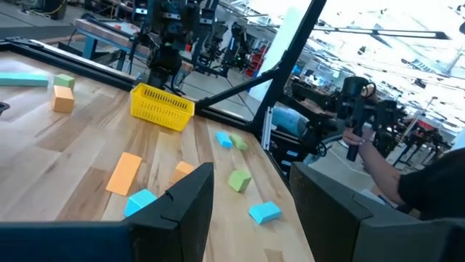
Operator: Does the orange block at x=125, y=172 sit sideways between the light green block at x=240, y=178 and the image's right edge?
Robot: no
Operator: To make the centring error on the small teal cube at x=139, y=200 worse, should the camera be rotated left or right?
Robot: right
Operator: If the gripper were lined up over the light green block at x=240, y=178 but meant to reach the orange block at x=125, y=172, which way should it shift in the image, left or right?
Robot: left
